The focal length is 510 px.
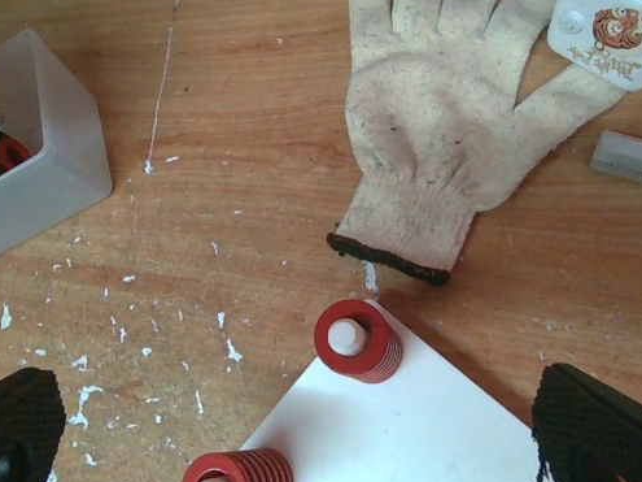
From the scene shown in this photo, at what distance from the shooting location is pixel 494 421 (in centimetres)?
22.5

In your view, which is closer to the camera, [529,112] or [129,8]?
[529,112]

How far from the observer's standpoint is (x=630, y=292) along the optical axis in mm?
239

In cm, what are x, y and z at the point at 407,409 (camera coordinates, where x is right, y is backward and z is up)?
(3.9, -23.6, -7.7)

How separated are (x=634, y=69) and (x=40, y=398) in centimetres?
27.9

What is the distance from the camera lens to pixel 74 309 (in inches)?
12.72

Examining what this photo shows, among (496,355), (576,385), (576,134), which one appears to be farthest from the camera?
(576,134)

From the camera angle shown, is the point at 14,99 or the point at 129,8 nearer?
the point at 14,99

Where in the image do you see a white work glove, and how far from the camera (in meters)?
(439, 127), 0.280 meters

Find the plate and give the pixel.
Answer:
(427, 452)

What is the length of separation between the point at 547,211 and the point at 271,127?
0.557 ft

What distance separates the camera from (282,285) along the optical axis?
0.945ft

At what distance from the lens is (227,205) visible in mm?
314

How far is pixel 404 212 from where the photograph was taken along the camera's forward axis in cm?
27.2

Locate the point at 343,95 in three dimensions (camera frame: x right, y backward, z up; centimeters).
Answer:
(1.4, -31.5, 9.2)

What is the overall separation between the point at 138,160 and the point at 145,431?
17.9cm

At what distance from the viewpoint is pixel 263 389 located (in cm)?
27.3

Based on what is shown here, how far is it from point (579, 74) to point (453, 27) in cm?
7.6

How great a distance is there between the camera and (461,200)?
10.42 inches
